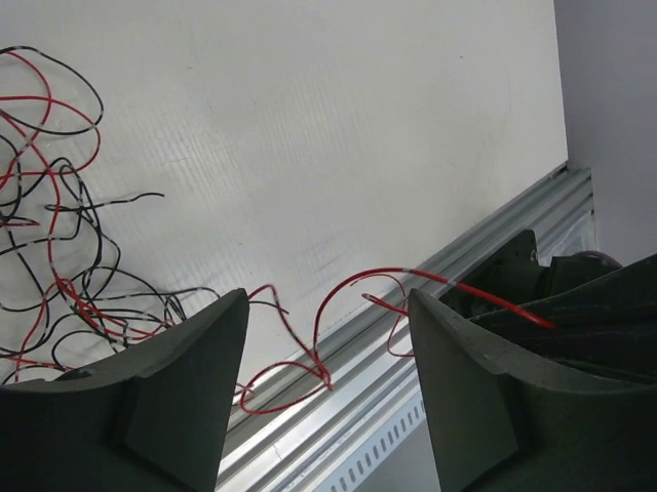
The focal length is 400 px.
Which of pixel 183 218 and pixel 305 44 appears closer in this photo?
pixel 183 218

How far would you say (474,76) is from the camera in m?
0.426

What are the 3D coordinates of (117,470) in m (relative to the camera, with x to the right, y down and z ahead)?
(-0.033, 0.036, 0.067)

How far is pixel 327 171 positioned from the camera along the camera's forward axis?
0.325 m

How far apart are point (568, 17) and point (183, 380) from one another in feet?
2.312

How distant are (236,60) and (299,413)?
0.281 meters

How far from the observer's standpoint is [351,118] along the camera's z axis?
329 millimetres

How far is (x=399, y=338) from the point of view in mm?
402

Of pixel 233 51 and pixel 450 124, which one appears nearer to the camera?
pixel 233 51

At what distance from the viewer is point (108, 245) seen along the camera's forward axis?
0.805 feet

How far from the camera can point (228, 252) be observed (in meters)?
0.289

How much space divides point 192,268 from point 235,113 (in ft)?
0.364

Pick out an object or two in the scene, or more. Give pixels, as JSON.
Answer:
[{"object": "red strand", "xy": [385, 270]}]

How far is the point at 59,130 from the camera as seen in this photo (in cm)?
22.4

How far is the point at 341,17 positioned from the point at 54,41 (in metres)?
0.204

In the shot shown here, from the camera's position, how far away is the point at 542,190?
22.07 inches

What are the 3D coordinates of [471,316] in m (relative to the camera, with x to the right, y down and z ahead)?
(0.174, 0.069, 0.445)

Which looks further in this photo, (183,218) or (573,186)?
(573,186)
